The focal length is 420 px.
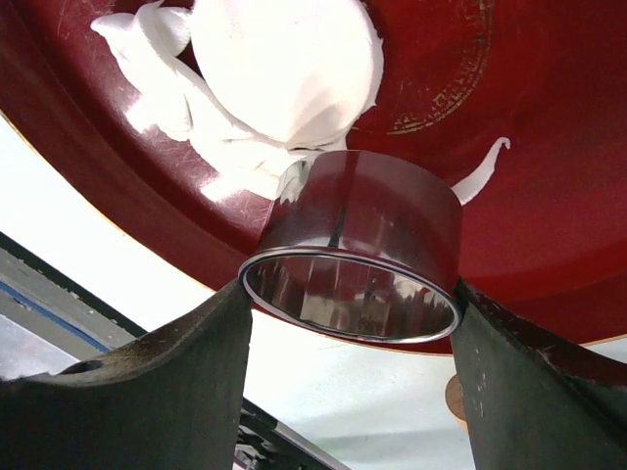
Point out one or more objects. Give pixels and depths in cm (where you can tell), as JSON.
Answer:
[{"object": "shiny metal ring cutter", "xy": [366, 211]}, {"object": "dumpling wrapper", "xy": [293, 65], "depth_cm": 14.5}, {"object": "thin scrap", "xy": [480, 172], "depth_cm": 15.0}, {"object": "ragged strip", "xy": [166, 84], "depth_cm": 16.3}]

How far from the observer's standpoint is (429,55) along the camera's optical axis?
133 mm

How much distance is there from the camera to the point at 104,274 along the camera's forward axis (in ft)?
1.032

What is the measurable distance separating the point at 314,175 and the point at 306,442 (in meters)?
0.411

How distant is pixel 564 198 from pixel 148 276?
0.257m

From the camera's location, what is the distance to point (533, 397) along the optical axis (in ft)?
0.236

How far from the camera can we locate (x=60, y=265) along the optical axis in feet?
1.063

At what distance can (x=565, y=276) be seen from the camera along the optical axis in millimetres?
180

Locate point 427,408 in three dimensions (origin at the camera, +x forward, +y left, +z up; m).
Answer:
(0.321, -0.090, -0.136)

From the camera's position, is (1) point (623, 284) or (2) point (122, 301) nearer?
(1) point (623, 284)

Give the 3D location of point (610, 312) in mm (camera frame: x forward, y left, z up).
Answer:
(167, -127, -33)

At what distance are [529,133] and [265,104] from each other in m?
0.096

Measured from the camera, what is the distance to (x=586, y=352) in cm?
7.9

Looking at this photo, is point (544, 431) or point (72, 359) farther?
point (72, 359)

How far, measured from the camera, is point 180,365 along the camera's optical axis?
0.266 ft

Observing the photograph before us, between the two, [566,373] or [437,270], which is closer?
[566,373]

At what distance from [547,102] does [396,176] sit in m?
0.059

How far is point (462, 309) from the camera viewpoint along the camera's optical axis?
120mm
